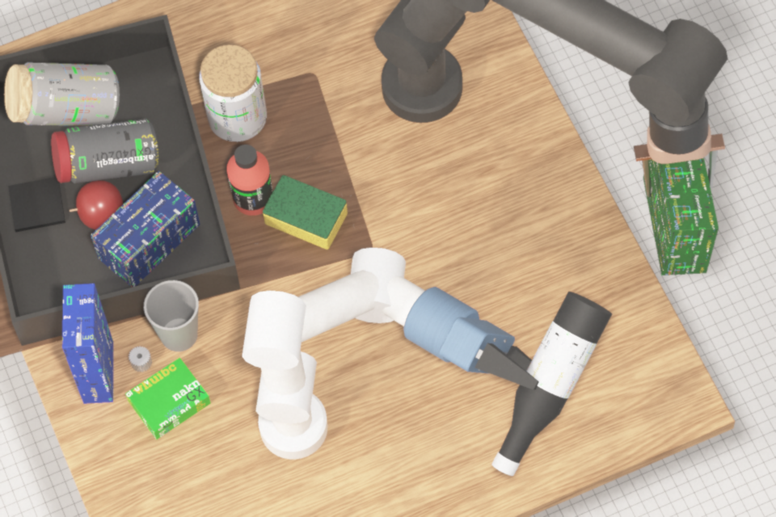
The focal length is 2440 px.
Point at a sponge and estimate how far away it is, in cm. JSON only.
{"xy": [305, 212], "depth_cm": 327.7}
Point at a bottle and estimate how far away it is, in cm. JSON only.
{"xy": [249, 180], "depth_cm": 323.7}
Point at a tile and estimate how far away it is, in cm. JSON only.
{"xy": [36, 204], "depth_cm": 332.4}
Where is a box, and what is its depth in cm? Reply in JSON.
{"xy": [88, 343], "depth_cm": 304.2}
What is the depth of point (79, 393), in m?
3.173
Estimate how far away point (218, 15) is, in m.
3.459
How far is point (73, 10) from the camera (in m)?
4.310
